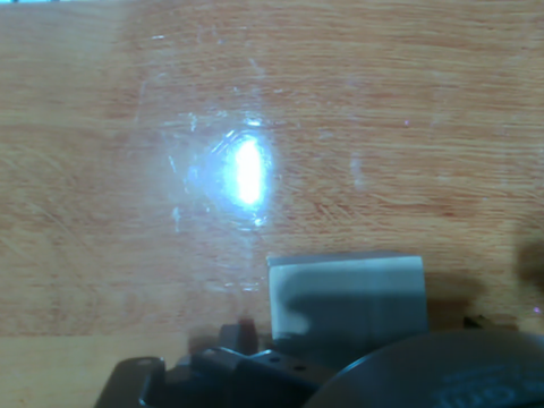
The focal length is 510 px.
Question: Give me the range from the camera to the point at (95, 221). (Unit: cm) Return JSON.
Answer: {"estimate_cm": 25}

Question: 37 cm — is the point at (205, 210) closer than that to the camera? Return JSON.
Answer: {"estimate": true}

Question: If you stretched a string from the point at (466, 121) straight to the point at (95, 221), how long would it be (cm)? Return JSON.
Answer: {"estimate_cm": 19}

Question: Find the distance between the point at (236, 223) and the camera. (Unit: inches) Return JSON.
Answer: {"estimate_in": 10}

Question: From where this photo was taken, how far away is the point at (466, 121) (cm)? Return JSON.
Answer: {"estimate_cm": 26}

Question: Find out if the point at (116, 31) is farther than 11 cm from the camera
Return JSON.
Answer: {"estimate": true}

